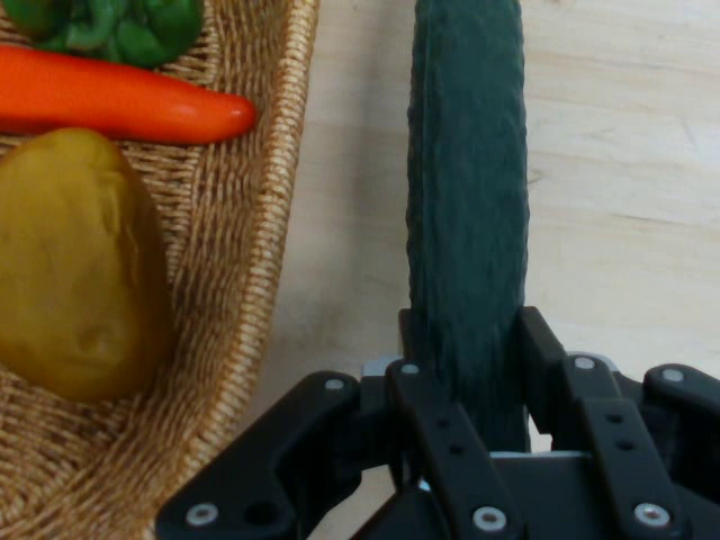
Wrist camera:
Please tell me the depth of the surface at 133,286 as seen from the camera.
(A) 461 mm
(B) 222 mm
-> (B) 222 mm
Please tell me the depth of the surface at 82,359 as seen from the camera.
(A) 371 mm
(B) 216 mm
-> (B) 216 mm
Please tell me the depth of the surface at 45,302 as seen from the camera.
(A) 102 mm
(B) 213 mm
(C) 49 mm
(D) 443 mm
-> (B) 213 mm
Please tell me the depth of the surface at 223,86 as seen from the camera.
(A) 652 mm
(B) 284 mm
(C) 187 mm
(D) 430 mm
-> (B) 284 mm
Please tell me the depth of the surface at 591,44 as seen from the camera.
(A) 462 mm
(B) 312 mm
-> (B) 312 mm
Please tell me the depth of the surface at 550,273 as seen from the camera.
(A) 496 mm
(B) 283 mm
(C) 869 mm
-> (B) 283 mm
